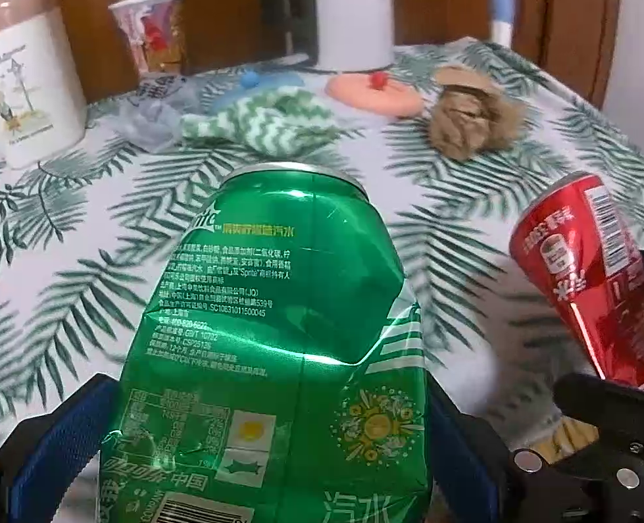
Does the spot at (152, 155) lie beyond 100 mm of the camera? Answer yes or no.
yes
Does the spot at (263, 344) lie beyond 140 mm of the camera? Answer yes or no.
no
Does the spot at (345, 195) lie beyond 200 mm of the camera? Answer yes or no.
no
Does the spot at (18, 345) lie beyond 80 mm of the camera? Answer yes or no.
yes
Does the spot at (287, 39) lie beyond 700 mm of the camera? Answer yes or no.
no
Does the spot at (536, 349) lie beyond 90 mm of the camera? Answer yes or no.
yes
